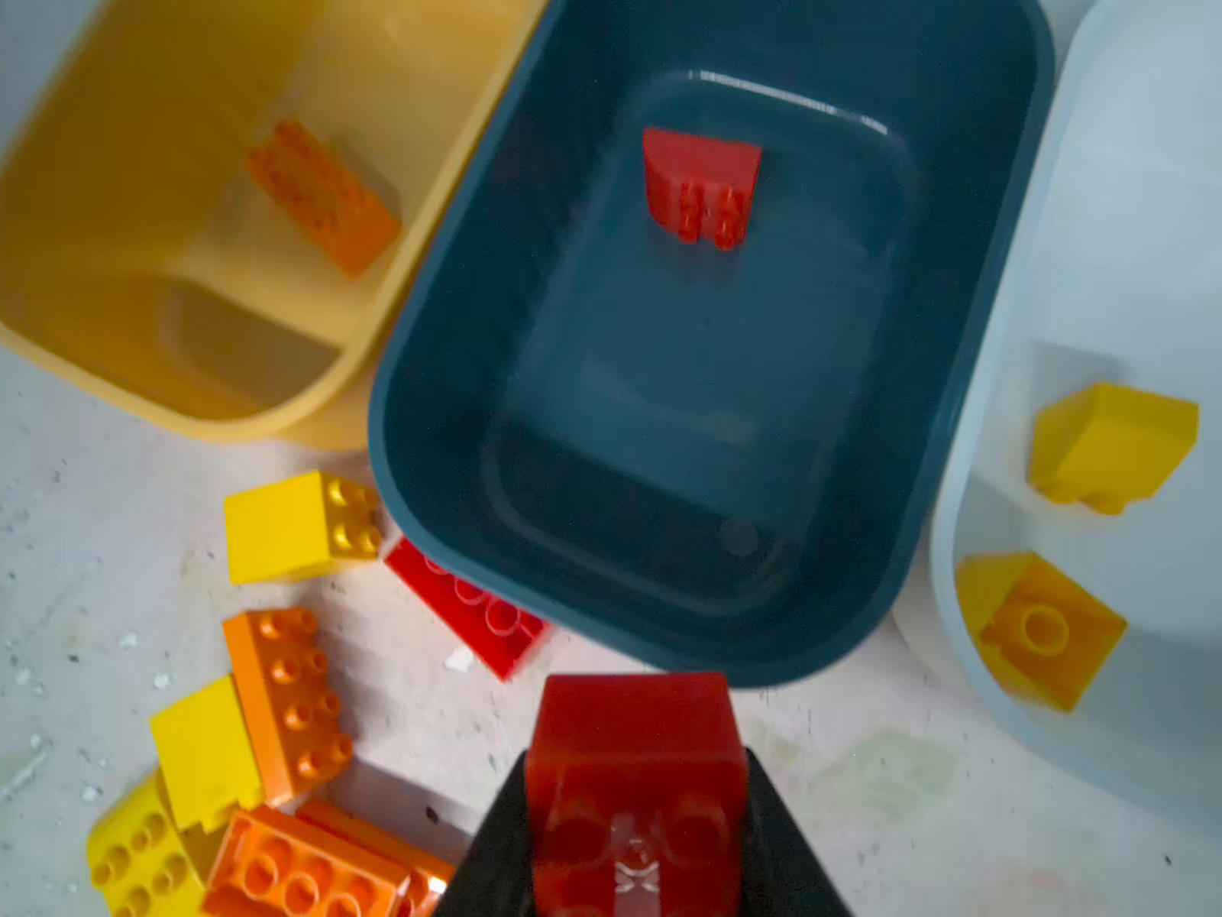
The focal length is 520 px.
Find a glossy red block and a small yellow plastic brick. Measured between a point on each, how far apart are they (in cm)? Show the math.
Glossy red block: pixel (635, 762), depth ≈ 6.9 cm
Small yellow plastic brick: pixel (1113, 437), depth ≈ 17.4 cm
Offset in the image plane ≈ 17.0 cm
Depth offset = 17.4 - 6.9 = 10.5 cm
Straight-line distance = √(offset in the image plane² + depth offset²) = √(17.0² + 10.5²) = 20.0 cm
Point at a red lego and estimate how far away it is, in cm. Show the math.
Location: (701, 173)
Opposite edges: (646, 181), (751, 200)
Apparent size = √((751 - 646)² + (200 - 181)²) = 107 px
True size ≈ 4.3 cm
Distance = focal length · true size / apparent size = 520 · 4.3 / 107 = 20.9 cm
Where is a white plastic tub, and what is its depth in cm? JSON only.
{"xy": [1179, 259], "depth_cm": 21.1}
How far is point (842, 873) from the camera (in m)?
0.18
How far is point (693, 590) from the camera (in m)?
0.20
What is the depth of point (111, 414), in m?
0.24
